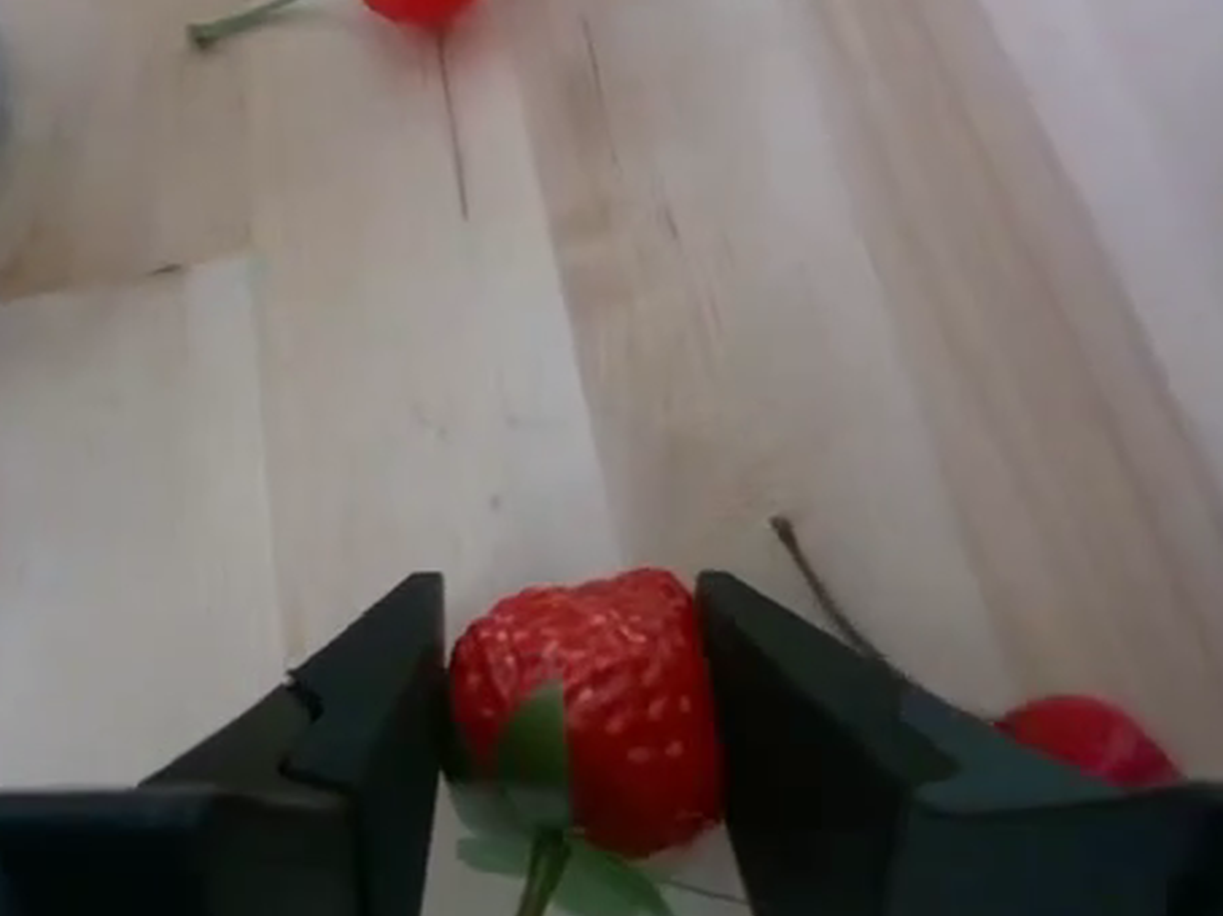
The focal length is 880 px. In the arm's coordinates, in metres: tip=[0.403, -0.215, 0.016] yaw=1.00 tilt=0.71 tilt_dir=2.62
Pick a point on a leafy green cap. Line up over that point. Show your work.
Leafy green cap: at (532, 774)
Spot straight below the gripper: (564, 612)
Gap right in the picture ~ -0.005 m
Gap up in the picture ~ -0.020 m
Picture right, in the arm's axes = (cos(yaw), sin(yaw)) = (cos(1.00), sin(1.00)) = (0.540, 0.841)
Picture up, in the arm's axes = (-sin(yaw), cos(yaw)) = (-0.841, 0.540)
Move = gap right * picture right + gap up * picture up = -0.005 * (0.540, 0.841) + (-0.020) * (-0.841, 0.540) = (0.014, -0.015) m
Goal = tip + move = (0.403, -0.215) + (0.014, -0.015) = (0.417, -0.230) m
Length of the move = sqrt(0.014**2 + (-0.015)**2) = 0.021 m
Lined up before moving (within 0.02 m)? 0.021 >= 0.02, so no
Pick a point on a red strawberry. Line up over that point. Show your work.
Red strawberry: at (577, 709)
Spot straight below the gripper: (564, 612)
Gap right in the picture ~ 0.001 m
Gap up in the picture ~ -0.014 m
Picture right, in the arm's axes = (cos(yaw), sin(yaw)) = (cos(1.00), sin(1.00)) = (0.540, 0.841)
Picture up, in the arm's axes = (-sin(yaw), cos(yaw)) = (-0.841, 0.540)
Move = gap right * picture right + gap up * picture up = 0.001 * (0.540, 0.841) + (-0.014) * (-0.841, 0.540) = (0.012, -0.007) m
Goal = tip + move = (0.403, -0.215) + (0.012, -0.007) = (0.415, -0.222) m
Length of the move = sqrt(0.012**2 + (-0.007)**2) = 0.014 m
Lined up before moving (within 0.02 m)? 0.014 < 0.02, so yes
